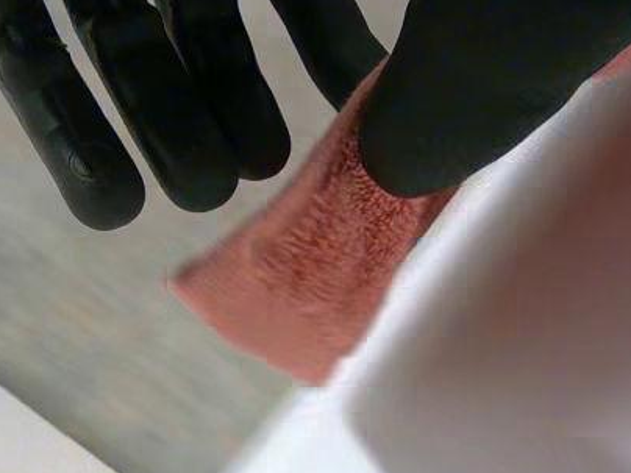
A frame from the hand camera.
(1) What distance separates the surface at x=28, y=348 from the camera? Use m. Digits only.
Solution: 0.570
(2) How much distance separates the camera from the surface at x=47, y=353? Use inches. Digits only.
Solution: 22.6
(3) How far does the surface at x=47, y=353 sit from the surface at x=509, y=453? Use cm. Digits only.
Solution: 43.4
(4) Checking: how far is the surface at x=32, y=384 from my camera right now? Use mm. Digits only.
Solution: 573
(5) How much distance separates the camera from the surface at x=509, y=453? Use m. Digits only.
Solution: 0.326
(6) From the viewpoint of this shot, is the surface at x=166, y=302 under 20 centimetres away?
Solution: No.
